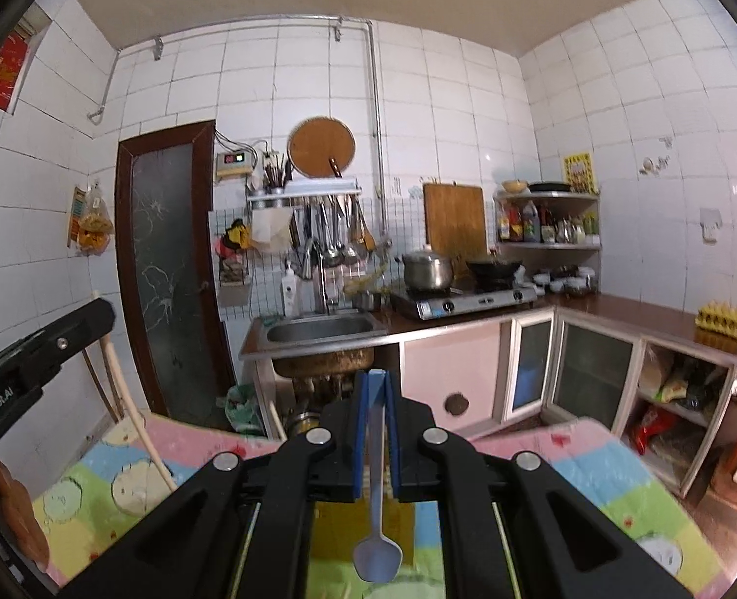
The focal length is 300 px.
the spot at pixel [582, 143] observed depth ... 4.8 ft
depth reading for the spot at pixel [356, 51] ... 4.7 ft
the spot at pixel [206, 481] vs the spot at pixel [336, 394] farther ... the spot at pixel [336, 394]
the spot at pixel [585, 234] distance from viewpoint ... 5.1 ft
3D distance between the spot at pixel [356, 51] and the spot at pixel [336, 394] ... 6.7 ft
the spot at pixel [582, 143] → the spot at pixel [305, 124] length ... 5.9 ft
